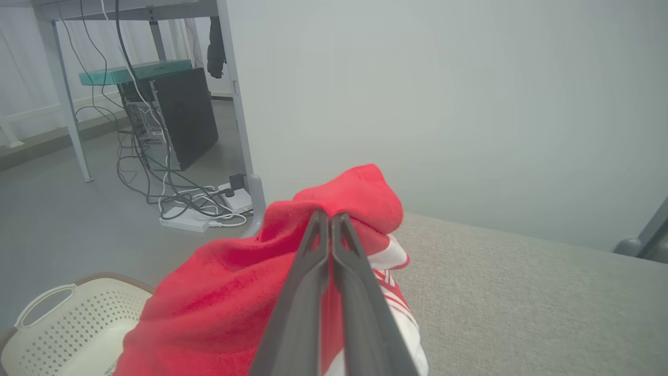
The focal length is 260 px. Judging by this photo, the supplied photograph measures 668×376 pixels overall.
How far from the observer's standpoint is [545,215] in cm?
57.0

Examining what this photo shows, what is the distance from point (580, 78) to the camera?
0.439 metres

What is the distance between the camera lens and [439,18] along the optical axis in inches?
18.32

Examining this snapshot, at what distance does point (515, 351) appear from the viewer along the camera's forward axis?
0.673 ft

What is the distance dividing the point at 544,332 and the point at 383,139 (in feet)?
1.562

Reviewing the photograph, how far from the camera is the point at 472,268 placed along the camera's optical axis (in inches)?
11.41

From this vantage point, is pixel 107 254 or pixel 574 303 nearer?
pixel 574 303

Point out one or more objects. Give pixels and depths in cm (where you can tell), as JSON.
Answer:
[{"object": "cream perforated basket", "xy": [62, 324], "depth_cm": 48.6}, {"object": "raised red fabric", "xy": [360, 194]}, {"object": "desk leg", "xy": [238, 105]}, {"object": "black computer tower", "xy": [178, 117], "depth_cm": 121.8}]

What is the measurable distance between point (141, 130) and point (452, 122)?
1270mm

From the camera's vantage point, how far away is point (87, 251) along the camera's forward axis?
2.742 ft

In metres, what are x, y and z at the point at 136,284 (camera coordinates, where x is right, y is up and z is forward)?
(-0.418, -0.178, 0.523)

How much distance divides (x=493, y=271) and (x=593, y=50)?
450 millimetres

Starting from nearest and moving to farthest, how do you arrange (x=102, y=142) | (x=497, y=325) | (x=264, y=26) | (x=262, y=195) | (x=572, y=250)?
(x=497, y=325) → (x=572, y=250) → (x=264, y=26) → (x=262, y=195) → (x=102, y=142)

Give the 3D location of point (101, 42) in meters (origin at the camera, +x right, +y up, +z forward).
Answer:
(-1.418, 0.958, 1.460)

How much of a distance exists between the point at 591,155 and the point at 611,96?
113 mm

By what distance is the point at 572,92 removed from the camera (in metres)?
0.453

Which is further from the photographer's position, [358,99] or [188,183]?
[188,183]

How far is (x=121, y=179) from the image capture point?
123.5 cm
